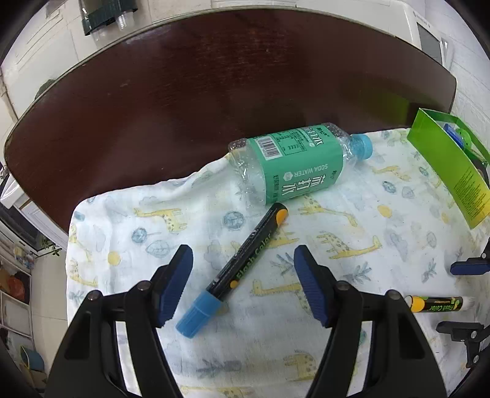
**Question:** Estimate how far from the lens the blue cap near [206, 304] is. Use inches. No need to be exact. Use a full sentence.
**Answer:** From where the picture was taken, the blue cap near [206, 304] is about 4 in away.

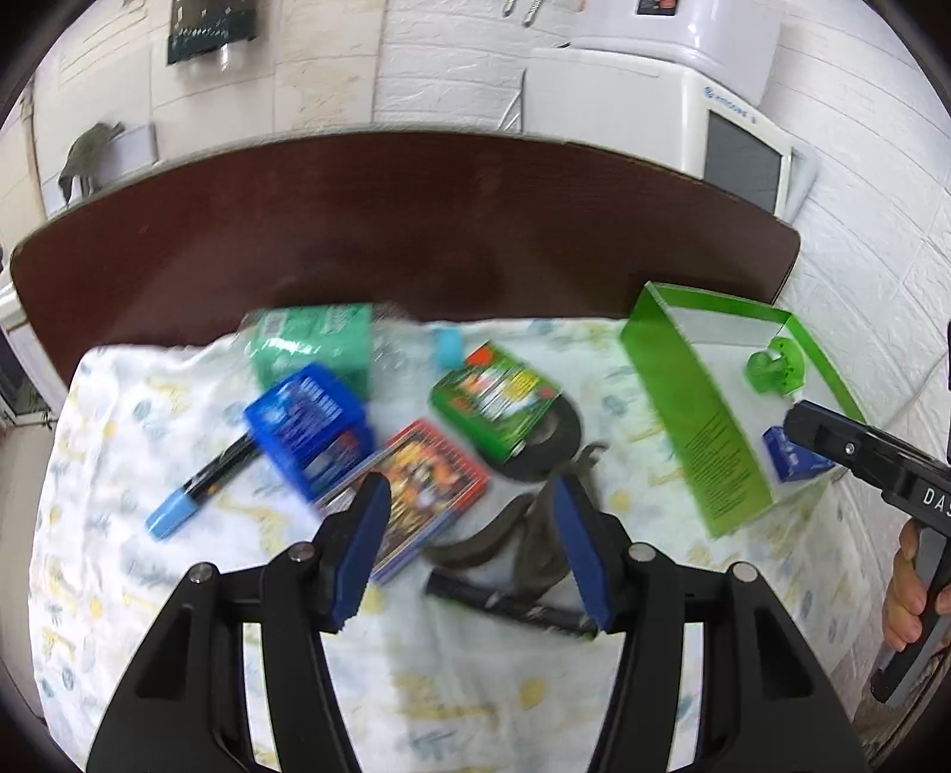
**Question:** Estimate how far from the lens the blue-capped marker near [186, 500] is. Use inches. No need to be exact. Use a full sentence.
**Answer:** From where the picture was taken, the blue-capped marker near [186, 500] is about 6 in away.

